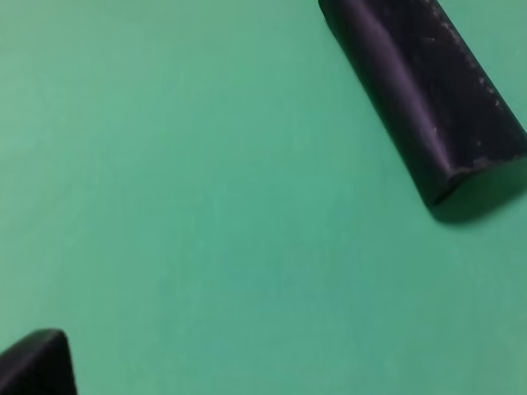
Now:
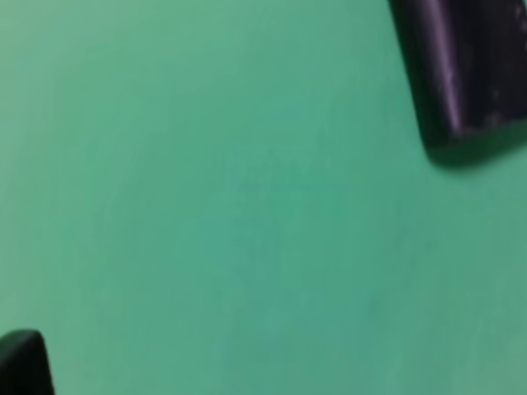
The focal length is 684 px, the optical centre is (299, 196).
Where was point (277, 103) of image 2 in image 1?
[286, 190]
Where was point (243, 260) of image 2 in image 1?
[270, 327]
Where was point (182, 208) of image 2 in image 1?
[207, 288]
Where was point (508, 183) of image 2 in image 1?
[511, 231]
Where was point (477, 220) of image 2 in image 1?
[490, 266]
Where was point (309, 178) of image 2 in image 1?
[324, 248]
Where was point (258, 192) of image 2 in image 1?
[278, 265]
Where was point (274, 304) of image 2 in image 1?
[306, 365]
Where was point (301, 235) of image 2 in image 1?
[324, 298]
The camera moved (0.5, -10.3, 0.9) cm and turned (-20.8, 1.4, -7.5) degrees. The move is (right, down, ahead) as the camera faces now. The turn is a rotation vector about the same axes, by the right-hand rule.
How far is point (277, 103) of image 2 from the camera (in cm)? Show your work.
Match in image 1: (286, 190)
Lens distortion: small
Without the rotation = (286, 190) rotated by (20.8, -1.4, 7.5) degrees = (286, -73)
Shift in y = -73 - 103 = -176 px
Pixels from centre = -73 - 196 = -269 px
Depth = (focal length · move down - pixels from centre · move ahead) / shift = (684 · (-10.3) - (-269) · 0.9) / (-176) = (-7045.2 - (-242.1)) / (-176) = -6803.1 / (-176) = 38.7 cm
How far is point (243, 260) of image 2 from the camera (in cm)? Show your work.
Match in image 1: (270, 327)
Lens distortion: small
Without the rotation = (270, 327) rotated by (20.8, -1.4, 7.5) degrees = (253, 71)
Shift in y = 71 - 260 = -189 px
Pixels from centre = 71 - 196 = -125 px
Depth = (focal length · move down - pixels from centre · move ahead) / shift = (684 · (-10.3) - (-125) · 0.9) / (-189) = (-7045.2 - (-112.5)) / (-189) = -6932.7 / (-189) = 36.7 cm
